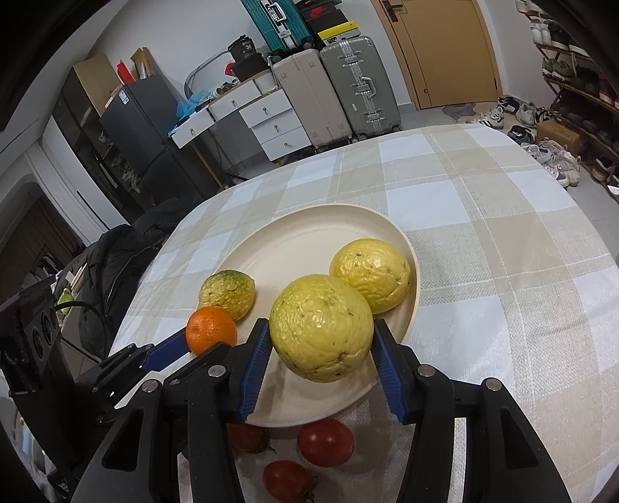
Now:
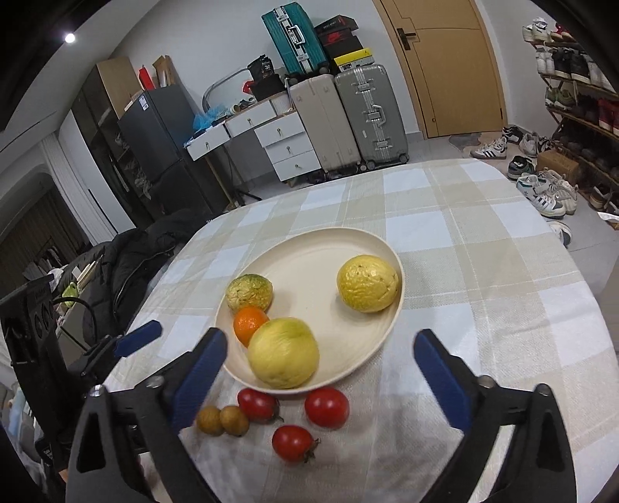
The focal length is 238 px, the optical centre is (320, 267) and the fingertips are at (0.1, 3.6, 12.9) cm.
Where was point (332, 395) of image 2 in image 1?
[331, 429]
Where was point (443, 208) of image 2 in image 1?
[453, 177]
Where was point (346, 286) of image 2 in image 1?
[343, 282]
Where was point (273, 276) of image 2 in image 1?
[255, 268]
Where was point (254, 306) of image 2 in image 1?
[230, 312]
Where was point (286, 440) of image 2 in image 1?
[278, 482]
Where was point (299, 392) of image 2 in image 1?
[290, 425]
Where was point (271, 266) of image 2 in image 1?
[253, 257]
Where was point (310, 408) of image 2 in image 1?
[304, 445]
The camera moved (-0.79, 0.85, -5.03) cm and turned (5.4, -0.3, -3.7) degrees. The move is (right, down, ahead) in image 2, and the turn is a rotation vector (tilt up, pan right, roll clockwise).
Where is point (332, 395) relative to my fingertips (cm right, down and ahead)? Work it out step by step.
Match in image 1: (331, 429)
Lens distortion: too large to triangulate
Depth ≈ 14.7 cm
Right of the camera ≈ 0.8 cm
Down from the camera ≈ 8.8 cm
From the fingertips = (right, down, depth) − fingertips = (0.8, 8.8, 14.7) − (0.1, 3.6, 12.9) = (0.7, 5.2, 1.8) cm
Between the fingers? no
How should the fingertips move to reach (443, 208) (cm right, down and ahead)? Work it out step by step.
Match in image 1: (453, 177)
Lens distortion: too large to triangulate
Depth ≈ 28.9 cm
Right of the camera ≈ 17.0 cm
Down from the camera ≈ -8.1 cm
From the fingertips = (right, down, depth) − fingertips = (17.0, -8.1, 28.9) − (0.1, 3.6, 12.9) = (16.9, -11.7, 16.0) cm
Between the fingers? no
